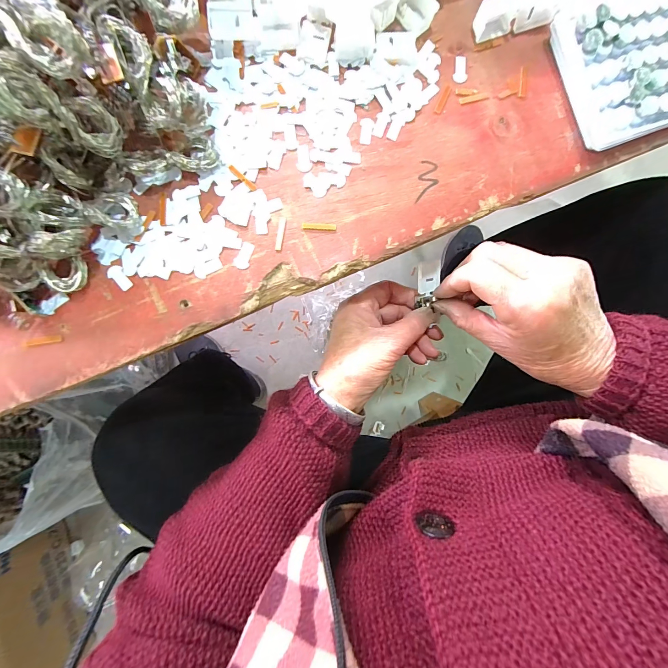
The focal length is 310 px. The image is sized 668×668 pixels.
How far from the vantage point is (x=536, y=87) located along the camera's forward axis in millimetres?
216

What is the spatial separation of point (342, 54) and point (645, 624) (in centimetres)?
32.1

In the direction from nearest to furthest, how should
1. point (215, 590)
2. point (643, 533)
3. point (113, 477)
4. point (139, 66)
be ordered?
1. point (643, 533)
2. point (139, 66)
3. point (215, 590)
4. point (113, 477)

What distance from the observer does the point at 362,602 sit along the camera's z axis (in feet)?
0.523

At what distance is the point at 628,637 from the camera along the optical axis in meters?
0.108

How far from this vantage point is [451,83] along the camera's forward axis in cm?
21.3

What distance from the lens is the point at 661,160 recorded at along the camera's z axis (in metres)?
0.783

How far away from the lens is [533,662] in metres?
0.111

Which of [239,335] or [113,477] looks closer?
[113,477]

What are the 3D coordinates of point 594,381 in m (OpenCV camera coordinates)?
(0.178, 0.033, 0.210)

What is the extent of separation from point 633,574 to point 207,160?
0.294m

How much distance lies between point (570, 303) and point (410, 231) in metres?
0.109

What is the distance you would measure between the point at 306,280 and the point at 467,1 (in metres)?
0.226

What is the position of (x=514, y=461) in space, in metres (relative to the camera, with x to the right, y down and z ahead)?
(0.124, 0.088, 0.212)

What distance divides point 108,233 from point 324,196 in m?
0.138

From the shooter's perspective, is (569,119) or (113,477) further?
(113,477)

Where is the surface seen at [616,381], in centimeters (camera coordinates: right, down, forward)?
(18.6, 3.1, 20.3)

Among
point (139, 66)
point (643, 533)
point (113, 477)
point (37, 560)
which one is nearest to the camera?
point (643, 533)

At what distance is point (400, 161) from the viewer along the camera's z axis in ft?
0.682

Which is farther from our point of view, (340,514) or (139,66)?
(340,514)

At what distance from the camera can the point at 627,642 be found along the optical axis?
0.107 meters

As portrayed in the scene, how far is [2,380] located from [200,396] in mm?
188

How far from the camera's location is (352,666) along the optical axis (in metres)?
0.113
